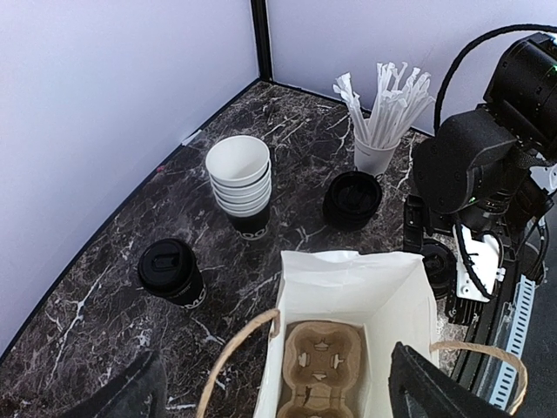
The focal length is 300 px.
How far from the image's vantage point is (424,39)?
0.546 metres

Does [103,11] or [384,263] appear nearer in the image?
[384,263]

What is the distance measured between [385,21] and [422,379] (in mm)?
736

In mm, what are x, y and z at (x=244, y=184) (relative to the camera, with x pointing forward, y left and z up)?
(390, 35, 34)

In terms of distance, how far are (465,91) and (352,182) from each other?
41.1 cm

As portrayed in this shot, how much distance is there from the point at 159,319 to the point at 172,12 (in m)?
0.605

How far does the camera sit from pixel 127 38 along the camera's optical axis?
1.514 ft

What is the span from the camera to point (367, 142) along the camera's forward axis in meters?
0.486

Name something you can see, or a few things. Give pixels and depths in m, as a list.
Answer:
- brown cardboard cup carrier [336, 366]: 0.369 m
- bag [348, 287]: 0.263 m

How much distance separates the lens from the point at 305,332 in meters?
0.398

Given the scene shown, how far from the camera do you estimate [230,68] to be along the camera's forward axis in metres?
0.749

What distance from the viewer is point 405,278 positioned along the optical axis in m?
0.237

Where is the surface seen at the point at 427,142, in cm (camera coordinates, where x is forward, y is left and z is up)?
(19.4, -11.4, 4.9)

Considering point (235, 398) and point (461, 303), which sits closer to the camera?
point (461, 303)

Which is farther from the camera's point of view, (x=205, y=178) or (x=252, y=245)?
(x=205, y=178)

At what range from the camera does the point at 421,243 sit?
0.919 ft

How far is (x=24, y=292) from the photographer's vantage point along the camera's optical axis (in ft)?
1.477
